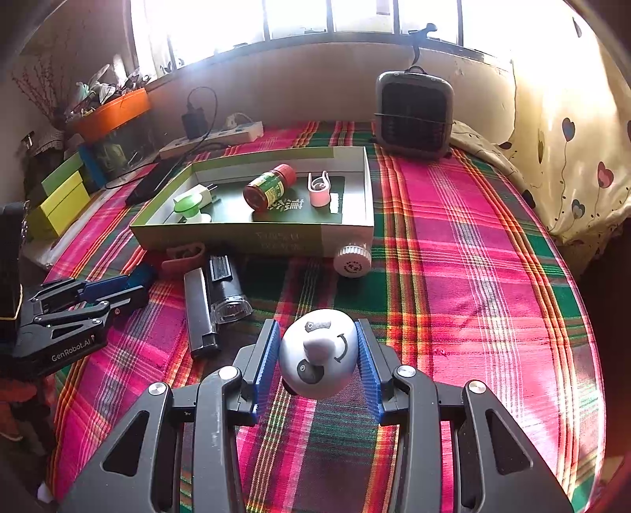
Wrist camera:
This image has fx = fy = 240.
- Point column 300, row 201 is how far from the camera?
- 25.1cm.
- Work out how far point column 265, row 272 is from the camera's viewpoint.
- 19.0cm.
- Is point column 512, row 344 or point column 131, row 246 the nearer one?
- Point column 512, row 344.
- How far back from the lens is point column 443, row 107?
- 24.9cm.
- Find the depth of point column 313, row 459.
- 9.9cm.
